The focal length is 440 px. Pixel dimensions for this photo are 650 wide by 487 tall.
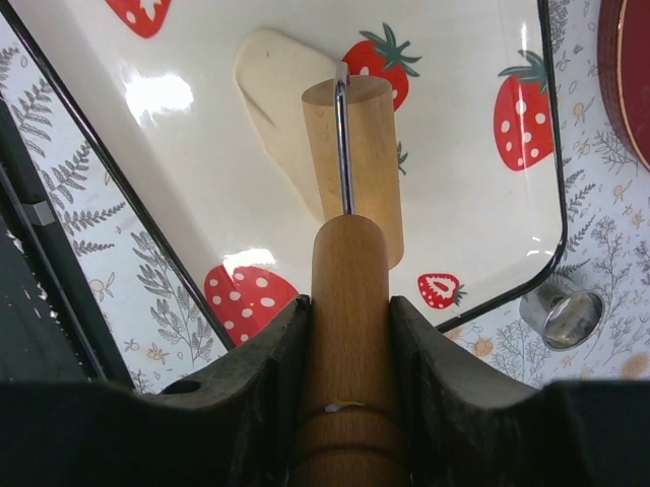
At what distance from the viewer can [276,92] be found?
9.88 inches

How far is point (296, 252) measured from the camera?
29.9cm

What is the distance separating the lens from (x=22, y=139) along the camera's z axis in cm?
23.7

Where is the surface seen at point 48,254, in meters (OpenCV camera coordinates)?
(-0.164, 0.006, 0.270)

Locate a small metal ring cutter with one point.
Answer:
(561, 314)

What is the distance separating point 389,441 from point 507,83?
25.8cm

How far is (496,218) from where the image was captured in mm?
324

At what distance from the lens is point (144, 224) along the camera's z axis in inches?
10.05

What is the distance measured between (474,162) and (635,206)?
17.2 centimetres

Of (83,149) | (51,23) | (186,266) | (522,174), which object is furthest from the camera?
(522,174)

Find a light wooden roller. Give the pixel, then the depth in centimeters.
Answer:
(375, 172), 19.6 centimeters

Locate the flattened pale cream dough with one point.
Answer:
(274, 91)

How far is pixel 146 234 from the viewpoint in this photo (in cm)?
27.4

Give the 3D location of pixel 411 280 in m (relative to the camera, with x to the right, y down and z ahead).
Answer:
(0.066, 0.028, 0.332)

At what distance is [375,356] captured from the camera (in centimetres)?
11.4

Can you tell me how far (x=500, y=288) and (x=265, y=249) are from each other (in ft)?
0.646

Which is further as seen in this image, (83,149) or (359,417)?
(83,149)

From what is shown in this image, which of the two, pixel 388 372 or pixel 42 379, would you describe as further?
pixel 42 379

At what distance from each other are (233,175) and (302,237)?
6.1 centimetres

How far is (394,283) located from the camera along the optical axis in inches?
12.95
